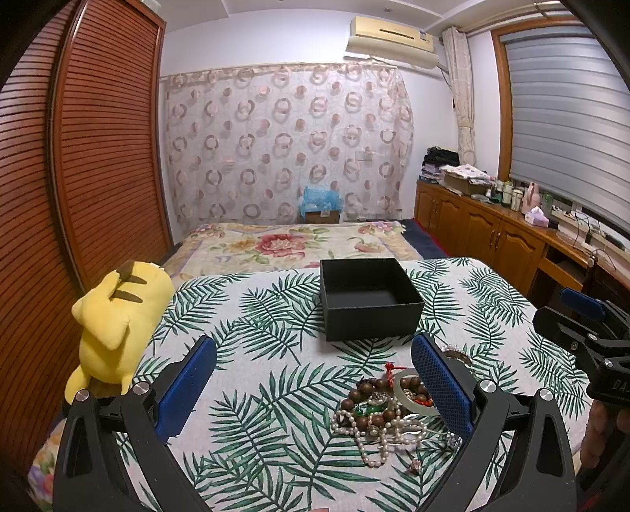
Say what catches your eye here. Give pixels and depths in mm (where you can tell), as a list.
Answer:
- wooden cabinet (492, 232): 1274 mm
- empty black box (368, 297): 391 mm
- wooden wardrobe (78, 158)
- yellow plush toy (114, 323): 387 mm
- floral cover (283, 244): 1279 mm

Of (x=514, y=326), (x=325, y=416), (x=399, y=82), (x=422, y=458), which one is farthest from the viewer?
(x=399, y=82)

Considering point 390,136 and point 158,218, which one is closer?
point 158,218

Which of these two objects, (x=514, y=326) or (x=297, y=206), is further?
(x=297, y=206)

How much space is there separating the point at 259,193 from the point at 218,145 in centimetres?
59.1

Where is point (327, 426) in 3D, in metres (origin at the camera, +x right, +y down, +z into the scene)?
(0.013, 0.156, 0.203)

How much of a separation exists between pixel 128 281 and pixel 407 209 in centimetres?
237.6

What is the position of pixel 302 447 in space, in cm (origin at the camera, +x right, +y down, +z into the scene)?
(-1.2, 16.7, 18.2)

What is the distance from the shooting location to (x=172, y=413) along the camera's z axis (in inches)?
2.40

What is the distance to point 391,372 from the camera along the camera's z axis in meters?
0.246

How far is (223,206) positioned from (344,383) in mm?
2146

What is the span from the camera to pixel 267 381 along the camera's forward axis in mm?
252

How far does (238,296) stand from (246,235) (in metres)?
1.051

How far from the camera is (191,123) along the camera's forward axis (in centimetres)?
166.7

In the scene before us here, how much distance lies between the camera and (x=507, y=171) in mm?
1422

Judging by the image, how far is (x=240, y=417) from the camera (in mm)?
207

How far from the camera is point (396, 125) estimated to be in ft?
6.163

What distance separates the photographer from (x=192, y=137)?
5.689 feet
